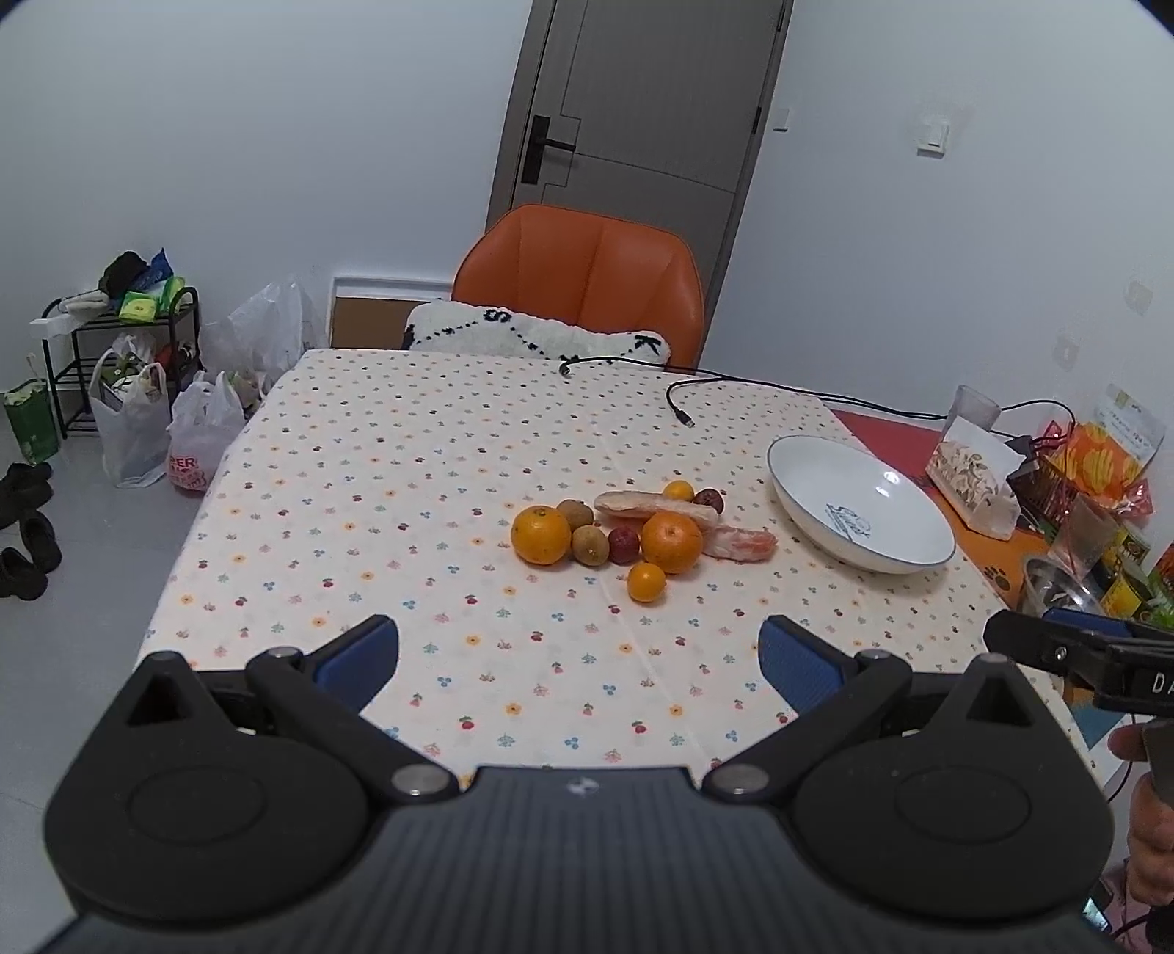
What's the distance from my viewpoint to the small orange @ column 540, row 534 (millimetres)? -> 348 millimetres
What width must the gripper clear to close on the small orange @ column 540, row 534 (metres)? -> 0.039 metres
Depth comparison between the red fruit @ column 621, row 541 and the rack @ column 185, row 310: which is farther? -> the rack
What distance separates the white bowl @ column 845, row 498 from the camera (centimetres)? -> 52.1 centimetres
